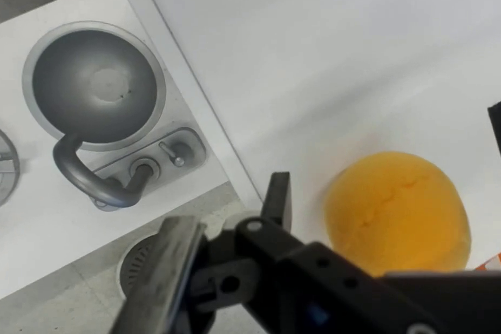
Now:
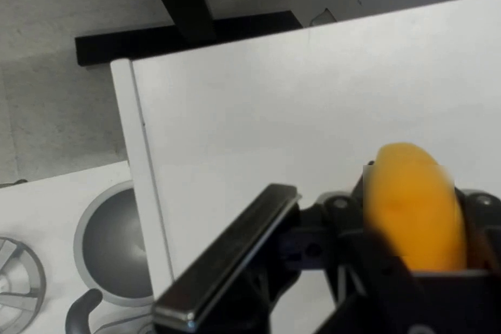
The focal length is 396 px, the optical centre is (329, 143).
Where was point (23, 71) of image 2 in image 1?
out of view
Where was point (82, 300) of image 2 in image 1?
[63, 143]
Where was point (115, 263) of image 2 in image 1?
[80, 115]
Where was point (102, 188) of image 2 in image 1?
[32, 38]
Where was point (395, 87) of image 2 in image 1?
out of view
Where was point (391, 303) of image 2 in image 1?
on the gripper
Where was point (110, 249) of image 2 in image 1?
[69, 102]
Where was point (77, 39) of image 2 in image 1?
out of view
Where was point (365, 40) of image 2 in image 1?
out of view
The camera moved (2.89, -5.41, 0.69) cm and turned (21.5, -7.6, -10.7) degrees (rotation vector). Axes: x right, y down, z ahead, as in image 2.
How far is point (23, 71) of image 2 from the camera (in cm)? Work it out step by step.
Same point in image 1: out of view, so can't triangulate
Depth ~ 103.0 cm
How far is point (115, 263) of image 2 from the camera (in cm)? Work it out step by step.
Same point in image 1: (80, 115)
Lens distortion: small
With the camera's turn undone = (80, 115) rotated by (-21.5, 7.6, 10.7) degrees = (139, 223)
Shift in y = 223 - 263 = -40 px
Pixels from centre = 223 - 143 = 80 px
Depth = (focal length * move down - pixels from centre * move ahead) / shift = (396 * (-5.41) - 80 * 0.69) / (-40) = (-2142.36 - 55.2) / (-40) = -2197.56 / (-40) = 54.9 cm
